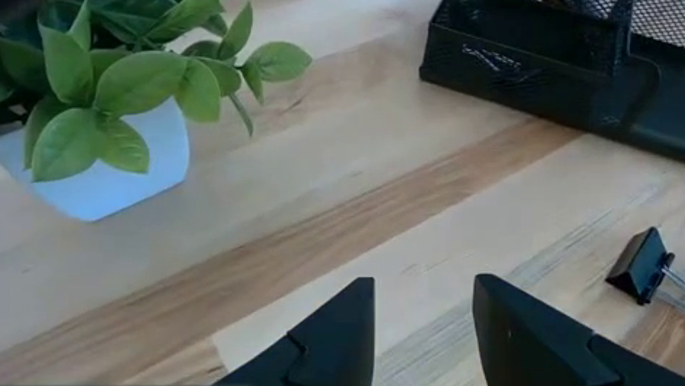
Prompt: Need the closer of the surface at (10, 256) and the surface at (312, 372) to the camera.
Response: The nearer one is the surface at (312, 372).

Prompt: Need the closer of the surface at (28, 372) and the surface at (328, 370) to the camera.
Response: The nearer one is the surface at (328, 370).

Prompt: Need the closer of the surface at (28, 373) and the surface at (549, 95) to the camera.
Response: The nearer one is the surface at (28, 373).

